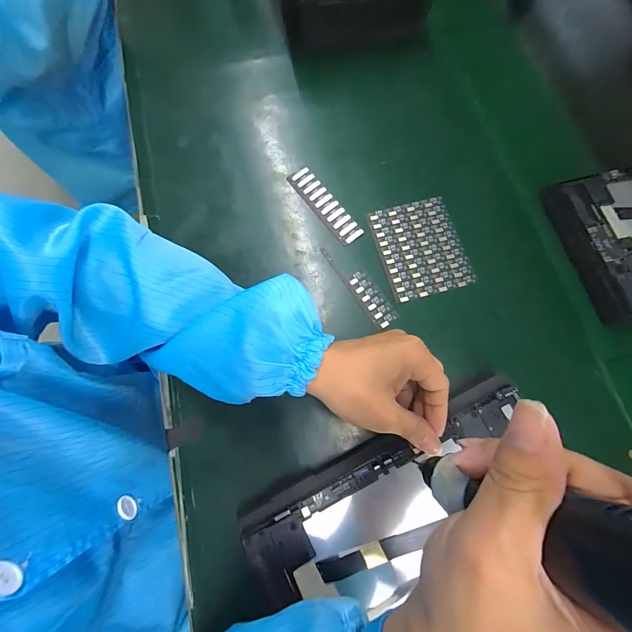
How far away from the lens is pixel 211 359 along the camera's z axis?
22.4 cm

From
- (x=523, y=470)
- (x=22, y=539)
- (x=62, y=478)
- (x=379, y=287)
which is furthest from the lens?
(x=379, y=287)

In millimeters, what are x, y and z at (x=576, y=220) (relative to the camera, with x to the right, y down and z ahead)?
(253, -93, 321)

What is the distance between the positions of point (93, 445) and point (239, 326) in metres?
0.157

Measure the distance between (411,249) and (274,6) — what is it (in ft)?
1.483

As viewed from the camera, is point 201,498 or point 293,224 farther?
point 293,224

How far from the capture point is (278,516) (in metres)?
0.241

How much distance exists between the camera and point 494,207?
0.363 meters

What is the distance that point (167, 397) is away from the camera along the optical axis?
0.285 meters

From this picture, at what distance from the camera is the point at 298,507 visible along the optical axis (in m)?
0.243

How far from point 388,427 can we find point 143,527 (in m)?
0.252

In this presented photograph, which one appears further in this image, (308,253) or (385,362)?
(308,253)

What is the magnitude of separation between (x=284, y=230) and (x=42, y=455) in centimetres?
26.0

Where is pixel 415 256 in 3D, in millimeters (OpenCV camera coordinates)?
(98, -58, 325)

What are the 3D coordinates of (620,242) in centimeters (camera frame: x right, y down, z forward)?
(28.8, -6.9, 31.3)

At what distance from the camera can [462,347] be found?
313mm

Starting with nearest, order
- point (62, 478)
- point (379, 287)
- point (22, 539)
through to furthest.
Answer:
point (22, 539), point (62, 478), point (379, 287)

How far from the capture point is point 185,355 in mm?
233

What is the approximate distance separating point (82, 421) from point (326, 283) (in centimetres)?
22.6

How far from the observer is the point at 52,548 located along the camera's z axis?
20.0cm

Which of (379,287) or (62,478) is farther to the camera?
(379,287)

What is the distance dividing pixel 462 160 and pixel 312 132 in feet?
0.555

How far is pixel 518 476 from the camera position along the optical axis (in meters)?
0.116
